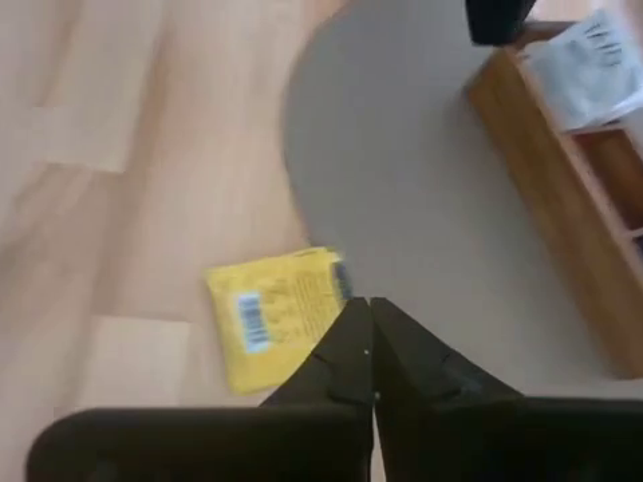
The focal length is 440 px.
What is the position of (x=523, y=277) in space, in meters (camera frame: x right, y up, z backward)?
(0.136, -0.025, -0.290)

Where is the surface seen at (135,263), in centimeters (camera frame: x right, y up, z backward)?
(-9.5, -1.1, -22.3)

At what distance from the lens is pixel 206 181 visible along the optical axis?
0.829 ft

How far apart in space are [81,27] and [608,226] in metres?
0.349

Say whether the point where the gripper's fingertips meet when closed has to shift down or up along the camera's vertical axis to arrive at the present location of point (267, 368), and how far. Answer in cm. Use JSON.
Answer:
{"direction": "down", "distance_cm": 4.5}

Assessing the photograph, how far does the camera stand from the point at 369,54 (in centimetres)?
33.3

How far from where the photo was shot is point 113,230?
8.92 inches

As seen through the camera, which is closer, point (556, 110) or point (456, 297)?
point (456, 297)

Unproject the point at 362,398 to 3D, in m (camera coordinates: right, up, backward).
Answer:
(0.006, -0.022, -0.060)

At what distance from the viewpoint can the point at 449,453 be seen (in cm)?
5.3

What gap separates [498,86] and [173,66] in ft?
0.751

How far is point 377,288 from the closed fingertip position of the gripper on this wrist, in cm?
14.8

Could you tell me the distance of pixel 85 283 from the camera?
0.697ft

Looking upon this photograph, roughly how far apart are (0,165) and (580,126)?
1.140ft

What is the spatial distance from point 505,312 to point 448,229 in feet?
0.211

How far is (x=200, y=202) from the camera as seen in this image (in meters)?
0.246

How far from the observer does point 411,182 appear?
0.967 ft

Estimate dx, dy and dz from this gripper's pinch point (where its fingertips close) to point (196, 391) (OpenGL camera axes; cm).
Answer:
(-7.2, -5.2, -9.8)

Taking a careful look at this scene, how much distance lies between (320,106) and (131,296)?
0.568ft

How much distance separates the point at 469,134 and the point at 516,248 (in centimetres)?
9.4

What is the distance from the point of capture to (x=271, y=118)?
28.4 centimetres

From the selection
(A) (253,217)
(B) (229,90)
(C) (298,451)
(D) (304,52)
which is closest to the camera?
(C) (298,451)

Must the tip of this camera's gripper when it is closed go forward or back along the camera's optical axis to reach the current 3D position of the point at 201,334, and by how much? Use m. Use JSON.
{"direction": "forward", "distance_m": 0.110}

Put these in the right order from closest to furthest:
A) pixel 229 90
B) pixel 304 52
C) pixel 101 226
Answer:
pixel 101 226 < pixel 229 90 < pixel 304 52

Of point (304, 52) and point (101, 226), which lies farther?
point (304, 52)

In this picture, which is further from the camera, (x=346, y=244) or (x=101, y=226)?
(x=346, y=244)

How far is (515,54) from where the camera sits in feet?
0.998
